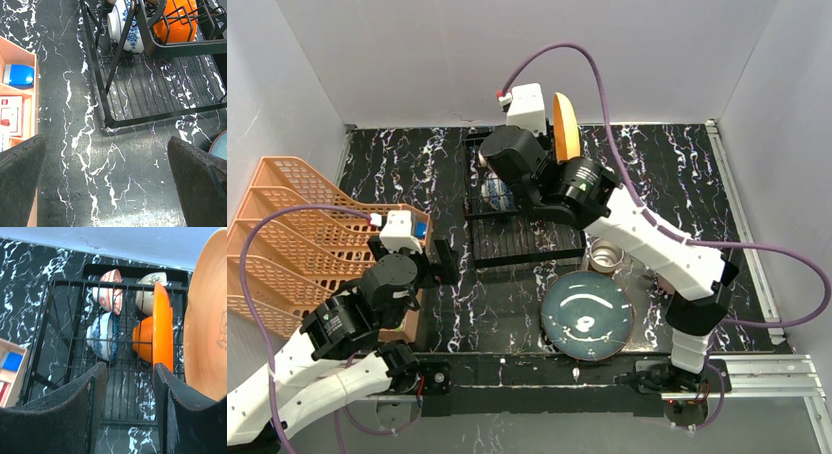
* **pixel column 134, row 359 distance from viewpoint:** 53.6 cm
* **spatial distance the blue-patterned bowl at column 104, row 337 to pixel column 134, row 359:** 13.8 cm
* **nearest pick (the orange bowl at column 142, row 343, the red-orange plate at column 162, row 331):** the red-orange plate
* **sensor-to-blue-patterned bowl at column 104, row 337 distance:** 43.5 cm
